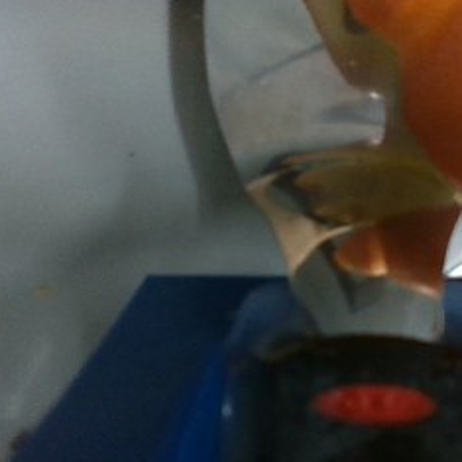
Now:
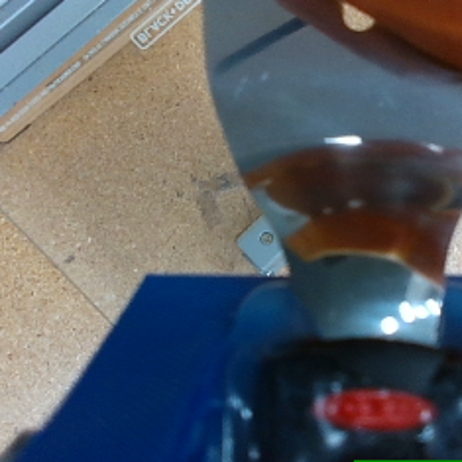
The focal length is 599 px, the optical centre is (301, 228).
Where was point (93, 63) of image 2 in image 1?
out of view
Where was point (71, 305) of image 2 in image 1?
out of view
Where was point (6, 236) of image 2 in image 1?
out of view
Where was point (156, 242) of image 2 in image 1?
out of view
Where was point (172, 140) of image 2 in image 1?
out of view
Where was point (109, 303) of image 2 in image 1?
out of view
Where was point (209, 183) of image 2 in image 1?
out of view
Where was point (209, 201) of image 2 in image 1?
out of view
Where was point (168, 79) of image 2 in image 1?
out of view
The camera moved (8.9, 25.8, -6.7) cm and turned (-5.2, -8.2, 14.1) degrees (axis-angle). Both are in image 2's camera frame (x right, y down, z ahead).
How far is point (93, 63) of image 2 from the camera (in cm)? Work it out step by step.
Same point in image 1: out of view, so can't triangulate
Depth by eye: about 37.7 cm
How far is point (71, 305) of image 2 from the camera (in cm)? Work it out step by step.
Same point in image 1: out of view, so can't triangulate
Depth by eye: about 36.4 cm
